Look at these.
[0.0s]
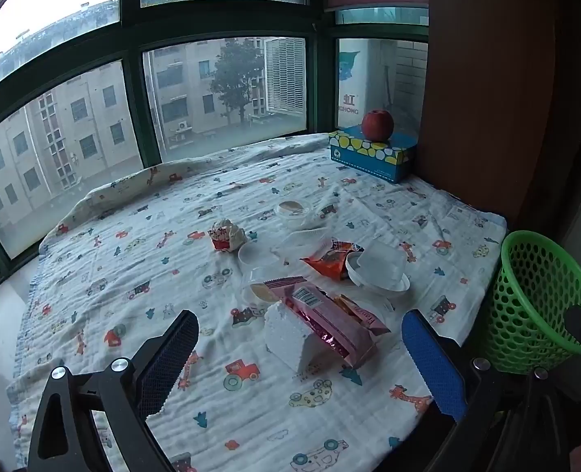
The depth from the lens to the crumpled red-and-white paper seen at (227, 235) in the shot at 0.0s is 0.390 metres.
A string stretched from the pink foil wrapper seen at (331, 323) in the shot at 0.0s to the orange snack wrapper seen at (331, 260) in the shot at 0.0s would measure 0.121 metres.
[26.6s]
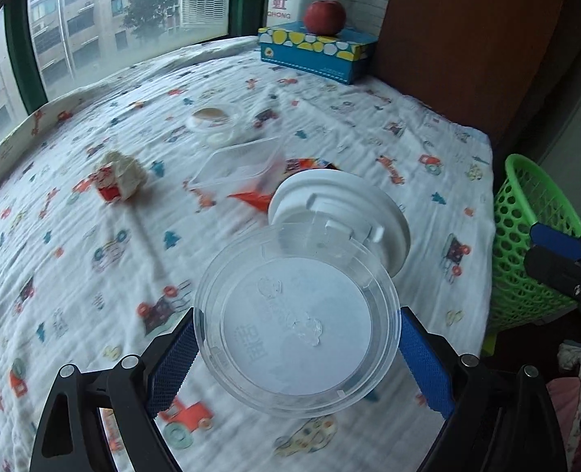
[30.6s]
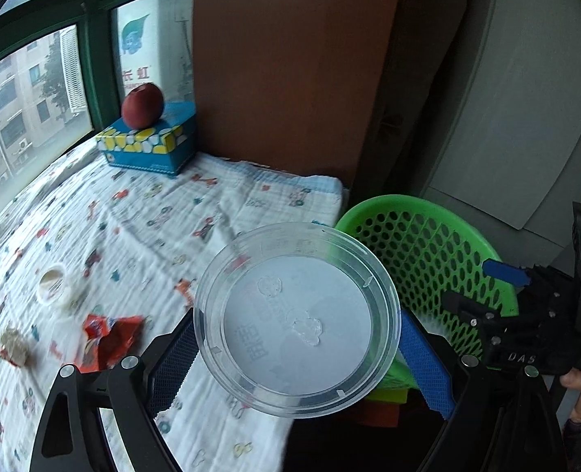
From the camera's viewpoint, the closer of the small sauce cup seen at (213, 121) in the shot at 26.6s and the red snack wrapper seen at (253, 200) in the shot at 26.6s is the red snack wrapper.
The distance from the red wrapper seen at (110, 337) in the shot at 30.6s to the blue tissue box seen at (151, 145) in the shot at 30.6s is 0.314 metres.
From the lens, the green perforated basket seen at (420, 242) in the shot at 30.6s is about 0.367 metres away.
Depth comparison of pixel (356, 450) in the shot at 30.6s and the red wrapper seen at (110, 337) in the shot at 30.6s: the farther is pixel (356, 450) in the shot at 30.6s.
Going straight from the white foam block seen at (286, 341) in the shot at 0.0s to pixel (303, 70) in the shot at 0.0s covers 0.888 metres.
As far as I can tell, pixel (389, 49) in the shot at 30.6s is 0.241 metres from the camera.
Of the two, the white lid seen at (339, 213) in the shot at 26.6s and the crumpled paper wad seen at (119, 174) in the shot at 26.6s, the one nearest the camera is the white lid.
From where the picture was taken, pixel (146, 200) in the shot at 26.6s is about 0.223 metres away.
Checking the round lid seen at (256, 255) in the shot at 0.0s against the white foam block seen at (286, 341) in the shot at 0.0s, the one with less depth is the white foam block.
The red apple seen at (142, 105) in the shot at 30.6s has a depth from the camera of 0.342 metres.
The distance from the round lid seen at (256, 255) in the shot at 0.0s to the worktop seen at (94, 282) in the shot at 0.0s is 0.321 metres.
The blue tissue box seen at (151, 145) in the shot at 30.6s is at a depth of 0.366 metres.
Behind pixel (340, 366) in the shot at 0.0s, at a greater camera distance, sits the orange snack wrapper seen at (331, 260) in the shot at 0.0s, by 0.096 metres.
